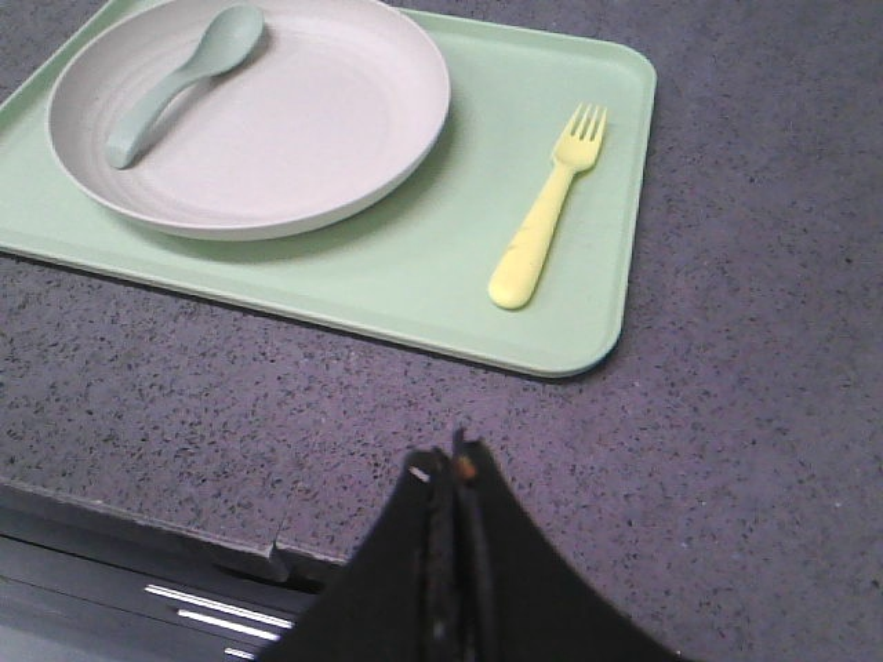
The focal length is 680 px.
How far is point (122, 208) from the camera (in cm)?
33.2
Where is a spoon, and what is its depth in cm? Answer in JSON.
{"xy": [231, 35], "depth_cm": 44.0}
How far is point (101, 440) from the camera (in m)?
0.296
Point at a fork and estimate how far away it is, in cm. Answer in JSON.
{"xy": [574, 155], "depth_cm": 40.1}
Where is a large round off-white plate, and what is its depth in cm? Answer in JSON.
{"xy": [283, 145], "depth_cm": 40.2}
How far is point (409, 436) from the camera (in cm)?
29.8
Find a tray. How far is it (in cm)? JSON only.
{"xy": [400, 272], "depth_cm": 35.1}
